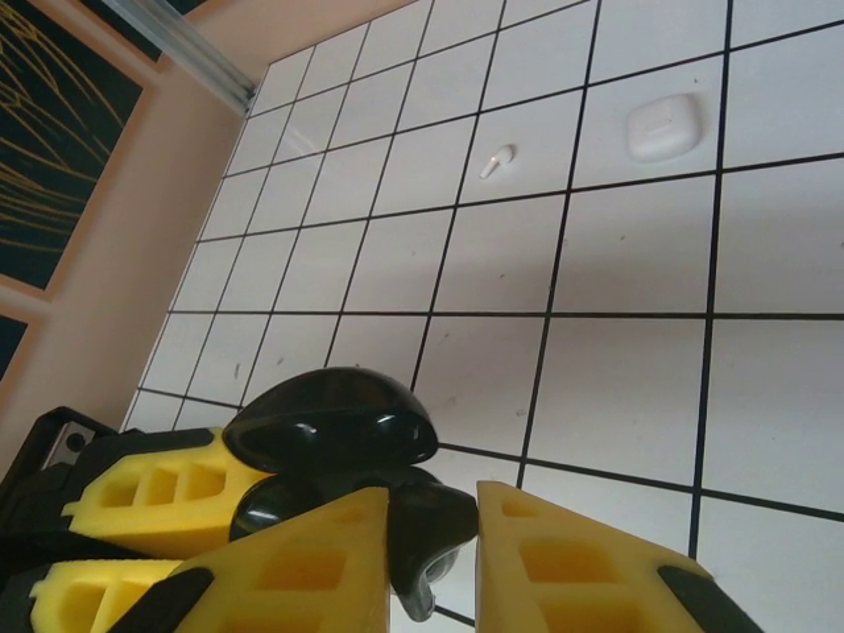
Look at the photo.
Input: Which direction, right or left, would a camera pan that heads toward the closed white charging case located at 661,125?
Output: right
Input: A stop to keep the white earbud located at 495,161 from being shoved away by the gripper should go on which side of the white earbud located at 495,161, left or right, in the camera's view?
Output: right
